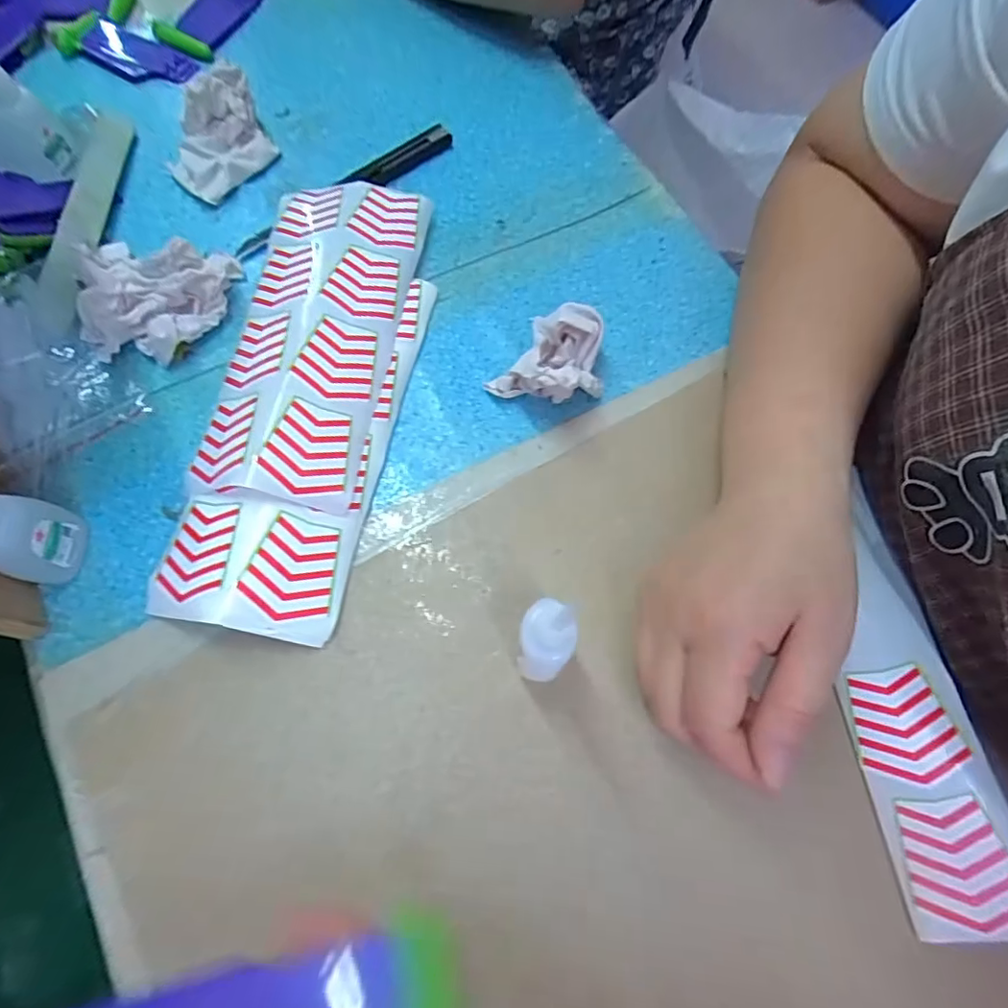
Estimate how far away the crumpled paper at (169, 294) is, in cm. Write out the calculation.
Opposite edges: (78, 277), (243, 277)
Physical span ~ 9.2 cm
Span in pixels = 243 - 78 = 165 px
Focal length ~ 550 px
Distance = focal length * physical span / span in pixels = 550 * 9.2 / 165 = 30.7 cm
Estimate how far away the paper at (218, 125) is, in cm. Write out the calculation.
Opposite edges: (169, 171), (255, 106)
Physical span ~ 6.9 cm
Span in pixels = sqrt((255 - 169)**2 + (171 - 106)**2) = 108 px
Distance = focal length * physical span / span in pixels = 550 * 6.9 / 108 = 35.1 cm
